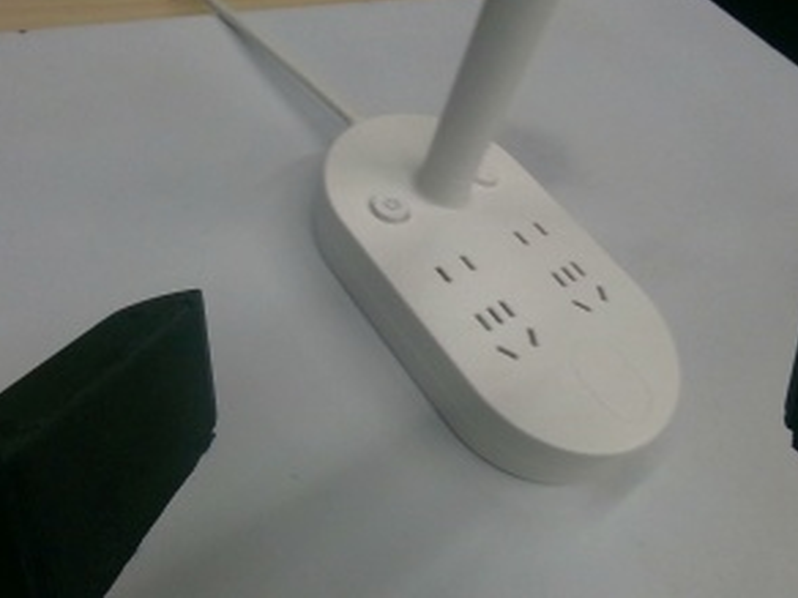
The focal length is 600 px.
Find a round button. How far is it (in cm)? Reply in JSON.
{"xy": [392, 206], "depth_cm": 23.4}
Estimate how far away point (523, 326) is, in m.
0.22
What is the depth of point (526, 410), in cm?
20.0
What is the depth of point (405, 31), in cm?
37.9
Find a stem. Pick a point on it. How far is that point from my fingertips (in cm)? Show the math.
Where the fingertips would meet: at (496, 310), depth ~ 11.4 cm
Stem: at (487, 77), depth ~ 20.0 cm
Ahead = object depth - fingertip depth = 20.0 - 11.4 = 8.6 cm
Right of the fingertips ~ 0.5 cm
Down from the fingertips ~ -7.3 cm
Distance = sqrt(ahead**2 + right**2 + down**2) = sqrt(8.6**2 + 0.5**2 + (-7.3)**2) = 11.3 cm
